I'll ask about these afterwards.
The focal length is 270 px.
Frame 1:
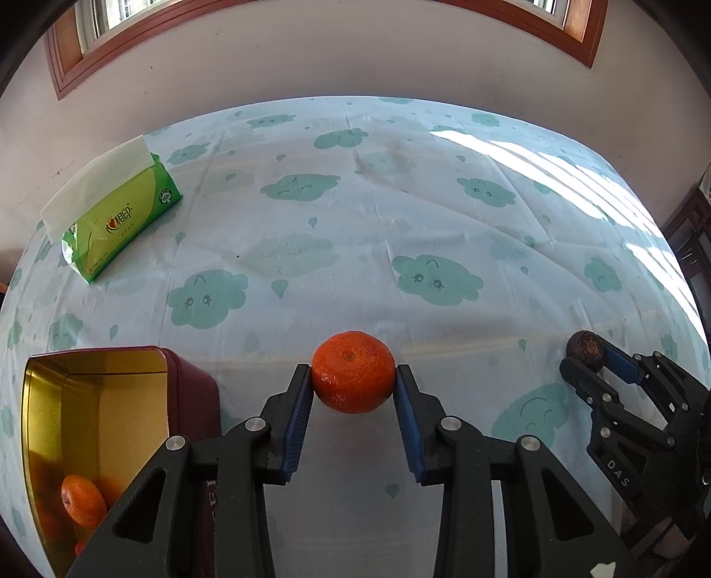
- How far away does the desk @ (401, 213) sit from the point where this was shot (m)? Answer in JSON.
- {"result_m": 0.215}
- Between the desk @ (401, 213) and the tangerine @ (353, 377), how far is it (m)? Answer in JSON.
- {"result_m": 0.155}
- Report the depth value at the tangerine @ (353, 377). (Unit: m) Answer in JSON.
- {"result_m": 0.105}
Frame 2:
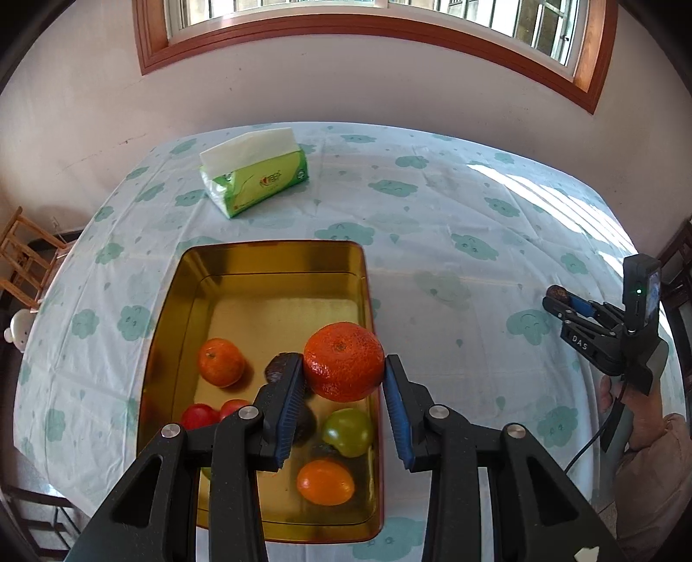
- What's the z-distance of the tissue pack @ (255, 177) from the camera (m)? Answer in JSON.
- {"result_m": 0.303}
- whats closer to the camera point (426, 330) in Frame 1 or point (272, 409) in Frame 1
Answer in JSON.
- {"result": "point (272, 409) in Frame 1"}
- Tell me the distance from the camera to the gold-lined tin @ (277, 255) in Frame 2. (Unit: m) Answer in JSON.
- {"result_m": 0.247}
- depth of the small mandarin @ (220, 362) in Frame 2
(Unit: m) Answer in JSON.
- {"result_m": 0.187}
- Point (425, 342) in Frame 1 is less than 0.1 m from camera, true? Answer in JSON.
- {"result": false}
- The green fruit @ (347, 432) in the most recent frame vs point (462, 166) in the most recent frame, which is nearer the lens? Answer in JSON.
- {"result": "green fruit @ (347, 432) in the most recent frame"}
